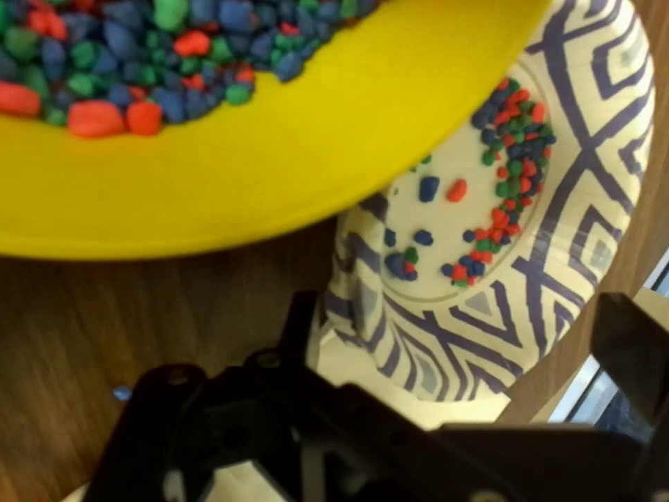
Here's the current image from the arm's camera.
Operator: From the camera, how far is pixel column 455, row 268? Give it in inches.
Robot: 8.3 inches from the camera.
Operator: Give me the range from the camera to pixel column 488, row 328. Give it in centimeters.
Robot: Maybe 21.0 centimeters.
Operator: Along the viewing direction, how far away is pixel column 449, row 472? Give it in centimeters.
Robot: It's roughly 7.3 centimeters from the lens.
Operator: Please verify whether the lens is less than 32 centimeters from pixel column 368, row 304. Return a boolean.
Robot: True
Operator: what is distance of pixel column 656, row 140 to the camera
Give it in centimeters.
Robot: Somewhere near 27.1 centimeters.
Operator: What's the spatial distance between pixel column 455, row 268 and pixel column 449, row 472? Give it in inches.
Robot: That's roughly 5.7 inches.
